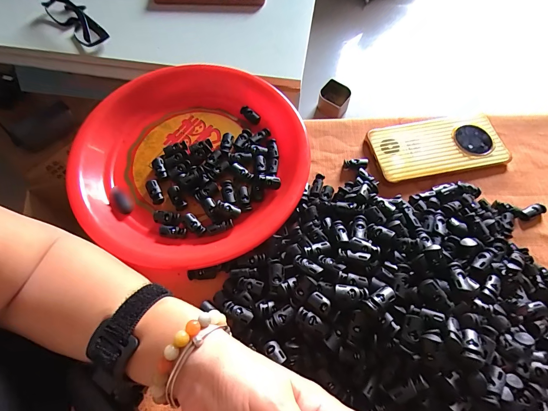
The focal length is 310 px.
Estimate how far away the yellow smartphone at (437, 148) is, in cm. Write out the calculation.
Edge pixels: (374, 157), (498, 135)
True size parallel to the image plane: about 15.5 cm
Apparent size = sqrt((498 - 374)^2 + (157 - 135)^2) = 126 px
Depth = focal length * true size / apparent size = 310 * 15.5 / 126 = 38.1 cm
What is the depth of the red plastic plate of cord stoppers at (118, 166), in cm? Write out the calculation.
Edge pixels: (66, 166), (309, 166)
True size parallel to the image plane: about 27.4 cm
Apparent size = 309 - 66 = 243 px
Depth = focal length * true size / apparent size = 310 * 27.4 / 243 = 35.0 cm
